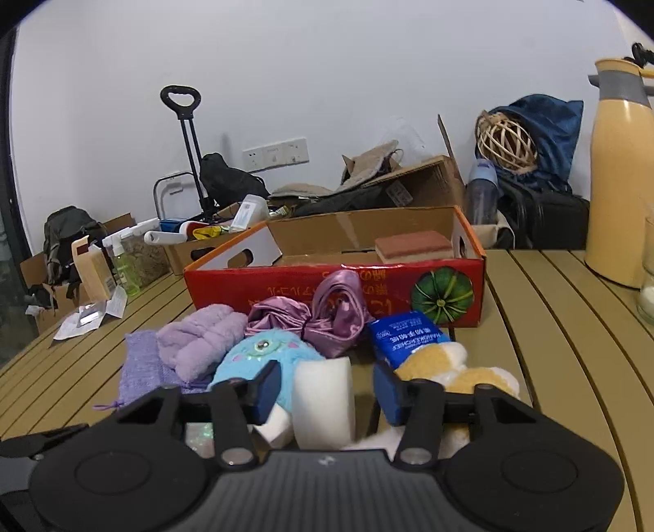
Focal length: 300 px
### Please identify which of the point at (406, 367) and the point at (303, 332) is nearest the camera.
The point at (406, 367).

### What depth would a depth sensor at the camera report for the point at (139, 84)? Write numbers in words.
Ninety-four centimetres.

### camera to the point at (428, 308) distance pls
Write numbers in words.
Twenty-six centimetres.

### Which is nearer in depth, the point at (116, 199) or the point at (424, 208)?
The point at (424, 208).

